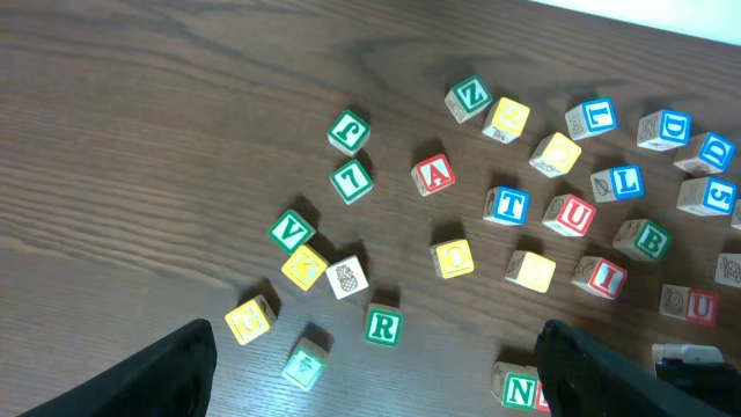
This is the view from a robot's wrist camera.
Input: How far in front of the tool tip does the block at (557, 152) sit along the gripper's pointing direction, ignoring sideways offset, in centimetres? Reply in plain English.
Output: To be level with the block at (557, 152), the gripper must still advance 27.2 cm.
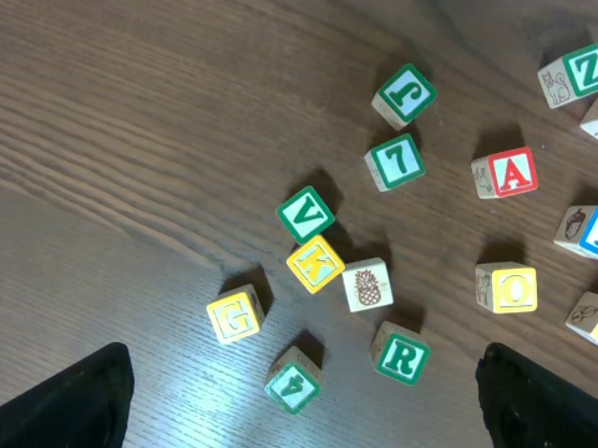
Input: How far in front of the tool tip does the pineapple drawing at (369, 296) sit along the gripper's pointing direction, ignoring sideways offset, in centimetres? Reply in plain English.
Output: To be level with the pineapple drawing at (369, 296), the gripper must still advance 15.6 cm.
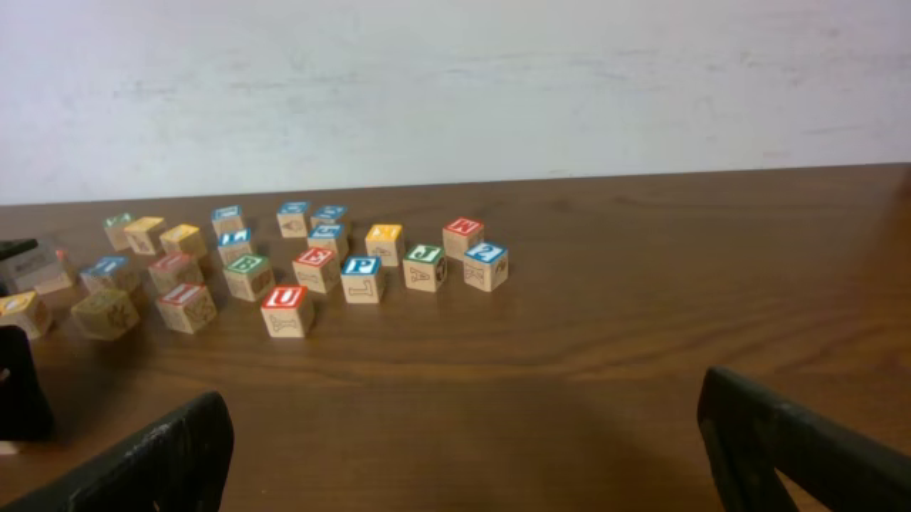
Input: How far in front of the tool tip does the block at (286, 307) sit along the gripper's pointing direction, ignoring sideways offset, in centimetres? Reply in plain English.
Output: To be level with the block at (286, 307), the gripper must still advance 23.6 cm.
